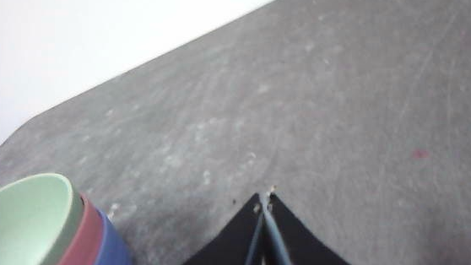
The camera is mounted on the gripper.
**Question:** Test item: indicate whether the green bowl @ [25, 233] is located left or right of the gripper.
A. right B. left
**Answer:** B.

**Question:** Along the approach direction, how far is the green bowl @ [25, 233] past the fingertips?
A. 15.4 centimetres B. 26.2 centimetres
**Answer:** A.

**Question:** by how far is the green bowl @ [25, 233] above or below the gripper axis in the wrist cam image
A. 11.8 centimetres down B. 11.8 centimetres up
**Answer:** A.

